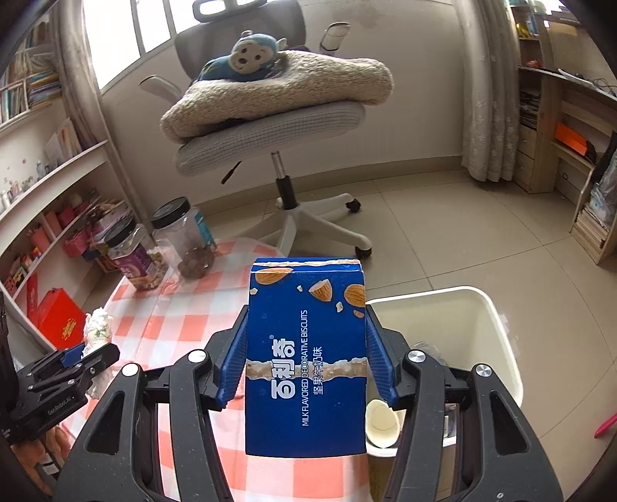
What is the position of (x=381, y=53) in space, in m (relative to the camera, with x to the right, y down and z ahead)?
(0.362, -0.977, 0.824)

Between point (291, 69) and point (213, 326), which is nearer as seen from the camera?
point (213, 326)

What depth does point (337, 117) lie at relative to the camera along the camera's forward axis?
0.442 metres

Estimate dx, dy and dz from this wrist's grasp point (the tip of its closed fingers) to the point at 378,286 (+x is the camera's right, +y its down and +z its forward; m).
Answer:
(0.211, 0.067, 0.562)

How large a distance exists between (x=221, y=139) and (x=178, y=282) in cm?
32.4

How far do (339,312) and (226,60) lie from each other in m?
0.642

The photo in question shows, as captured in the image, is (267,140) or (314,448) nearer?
(314,448)

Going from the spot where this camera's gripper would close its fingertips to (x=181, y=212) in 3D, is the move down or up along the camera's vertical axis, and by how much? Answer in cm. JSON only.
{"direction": "up", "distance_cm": 11.4}

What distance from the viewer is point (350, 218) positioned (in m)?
0.995

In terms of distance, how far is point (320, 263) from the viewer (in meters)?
0.114

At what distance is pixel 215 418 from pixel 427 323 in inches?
13.69

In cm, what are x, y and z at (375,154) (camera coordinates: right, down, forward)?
(36.0, -53.1, 117.8)

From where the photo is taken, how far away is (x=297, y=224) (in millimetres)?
825

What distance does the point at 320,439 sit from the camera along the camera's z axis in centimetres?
7.7

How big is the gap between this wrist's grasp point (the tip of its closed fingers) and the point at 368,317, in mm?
37

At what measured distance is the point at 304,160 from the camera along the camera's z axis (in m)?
1.202

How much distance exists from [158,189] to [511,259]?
179.4 cm

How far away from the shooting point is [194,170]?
0.445 meters

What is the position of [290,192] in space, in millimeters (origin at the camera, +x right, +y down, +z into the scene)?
(-61, -204, 794)

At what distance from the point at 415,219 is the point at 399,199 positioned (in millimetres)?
177

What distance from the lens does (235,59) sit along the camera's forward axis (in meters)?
0.388

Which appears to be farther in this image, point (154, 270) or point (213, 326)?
point (154, 270)

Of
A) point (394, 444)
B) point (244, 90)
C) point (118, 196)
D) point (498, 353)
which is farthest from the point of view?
point (118, 196)

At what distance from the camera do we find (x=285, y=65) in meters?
0.440

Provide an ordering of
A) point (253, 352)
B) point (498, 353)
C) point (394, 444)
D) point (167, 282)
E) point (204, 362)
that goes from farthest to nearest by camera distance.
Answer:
1. point (167, 282)
2. point (394, 444)
3. point (498, 353)
4. point (253, 352)
5. point (204, 362)

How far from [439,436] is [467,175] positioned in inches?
57.27

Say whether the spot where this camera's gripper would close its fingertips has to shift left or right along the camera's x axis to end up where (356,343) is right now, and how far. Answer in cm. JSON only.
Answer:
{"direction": "right", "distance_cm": 1.9}
